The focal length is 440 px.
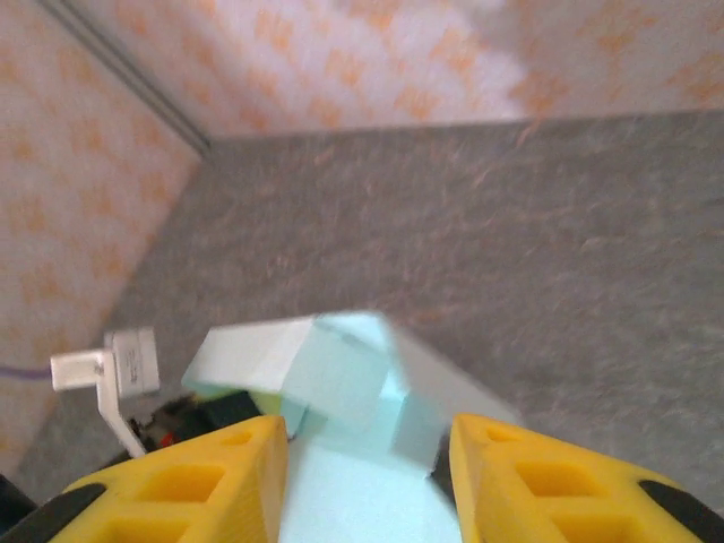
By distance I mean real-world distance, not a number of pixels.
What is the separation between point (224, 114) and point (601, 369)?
64.3 cm

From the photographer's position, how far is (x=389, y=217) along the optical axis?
513 millimetres

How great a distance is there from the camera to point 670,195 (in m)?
0.383

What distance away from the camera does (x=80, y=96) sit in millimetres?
629

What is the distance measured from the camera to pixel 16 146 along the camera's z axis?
1.884ft

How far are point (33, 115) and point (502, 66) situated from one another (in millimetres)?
600

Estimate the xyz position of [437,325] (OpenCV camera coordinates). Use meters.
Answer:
(0.067, 0.055, 0.421)

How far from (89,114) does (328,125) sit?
1.152ft

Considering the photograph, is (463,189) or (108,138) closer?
(463,189)

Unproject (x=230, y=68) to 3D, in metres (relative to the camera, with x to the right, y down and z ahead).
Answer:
(-0.188, -0.275, 0.607)

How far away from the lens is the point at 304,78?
22.47 inches

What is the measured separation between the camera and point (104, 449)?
1.752 ft

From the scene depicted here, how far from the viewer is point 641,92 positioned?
16.42 inches

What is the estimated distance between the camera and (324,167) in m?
0.611

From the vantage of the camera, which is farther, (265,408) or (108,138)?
(108,138)

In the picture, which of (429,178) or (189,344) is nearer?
(429,178)

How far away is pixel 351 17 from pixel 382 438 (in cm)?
42.3
